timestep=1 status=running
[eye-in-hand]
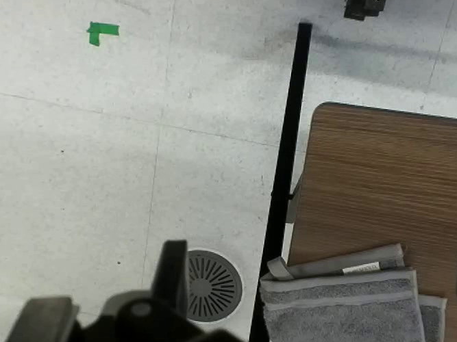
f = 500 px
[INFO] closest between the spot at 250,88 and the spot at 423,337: The spot at 423,337
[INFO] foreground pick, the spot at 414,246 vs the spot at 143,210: The spot at 414,246
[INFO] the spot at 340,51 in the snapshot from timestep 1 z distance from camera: 1.21 m
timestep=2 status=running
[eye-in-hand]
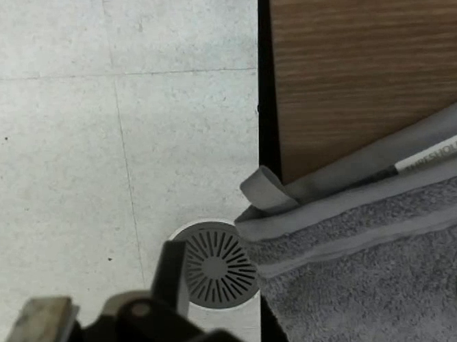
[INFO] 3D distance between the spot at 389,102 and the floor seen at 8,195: 1.08 m
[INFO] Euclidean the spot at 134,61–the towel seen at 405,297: 0.85 m
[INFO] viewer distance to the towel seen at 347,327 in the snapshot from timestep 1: 0.57 m
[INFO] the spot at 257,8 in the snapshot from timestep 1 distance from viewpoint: 1.21 m
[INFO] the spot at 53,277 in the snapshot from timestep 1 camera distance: 1.50 m
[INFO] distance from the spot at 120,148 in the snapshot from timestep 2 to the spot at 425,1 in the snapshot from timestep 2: 0.91 m
